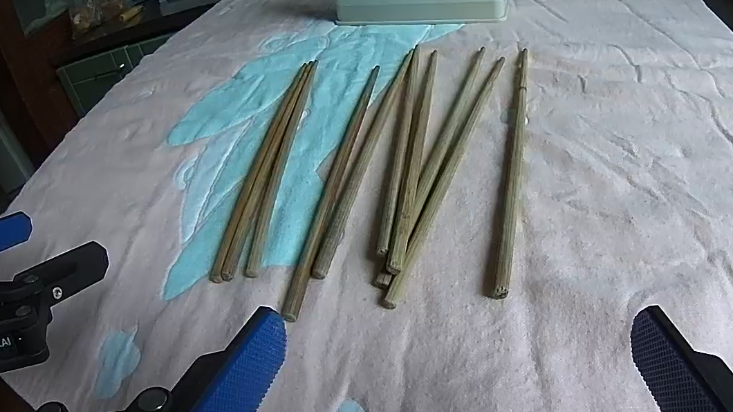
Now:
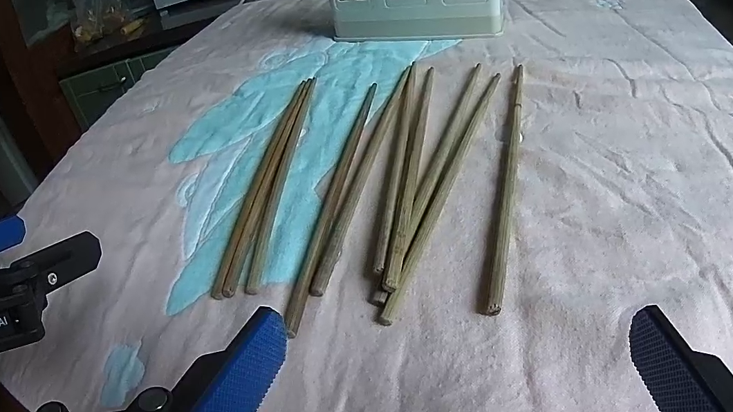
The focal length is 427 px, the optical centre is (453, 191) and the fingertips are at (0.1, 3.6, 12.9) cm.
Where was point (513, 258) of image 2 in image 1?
[520, 241]
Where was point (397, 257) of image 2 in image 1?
[402, 239]
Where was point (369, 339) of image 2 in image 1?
[372, 323]
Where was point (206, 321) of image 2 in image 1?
[203, 305]
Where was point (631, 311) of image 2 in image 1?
[638, 300]
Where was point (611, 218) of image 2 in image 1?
[618, 202]
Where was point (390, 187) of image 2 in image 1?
[393, 169]
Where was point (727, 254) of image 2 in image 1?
out of view
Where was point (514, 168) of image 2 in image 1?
[520, 150]
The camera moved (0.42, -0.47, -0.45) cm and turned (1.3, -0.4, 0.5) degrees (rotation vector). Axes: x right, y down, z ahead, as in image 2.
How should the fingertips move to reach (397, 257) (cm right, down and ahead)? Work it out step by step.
In image 1: (402, 239)
Lens distortion: small
With the camera's turn undone = (402, 239) rotated by (-1.3, 0.4, -0.5) degrees = (405, 249)
Disparity in x = 405 - 397 = 8 px, too small to triangulate
Estimated depth ~ 20.9 cm
Right of the camera = (x - centre x) * depth / focal length = (397 - 453) * 20.9 / 427 = -2.7 cm
Down from the camera = (y - centre y) * depth / focal length = (257 - 191) * 20.9 / 427 = 3.2 cm
Offset = (right, down, depth) - fingertips = (-2.7, 3.2, 20.9) - (0.1, 3.6, 12.9) = (-2.8, -0.4, 8.0) cm
Between the fingers? no
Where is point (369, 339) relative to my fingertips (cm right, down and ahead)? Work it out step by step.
In image 1: (372, 323)
Lens distortion: small
With the camera's turn undone = (372, 323) rotated by (-1.3, 0.4, -0.5) degrees = (376, 334)
Disparity in x = 376 - 369 = 7 px, too small to triangulate
Estimated depth ~ 18.8 cm
Right of the camera ~ -3.9 cm
Down from the camera ~ 6.9 cm
Offset = (right, down, depth) - fingertips = (-3.9, 6.9, 18.8) - (0.1, 3.6, 12.9) = (-4.0, 3.3, 5.9) cm
Between the fingers? no
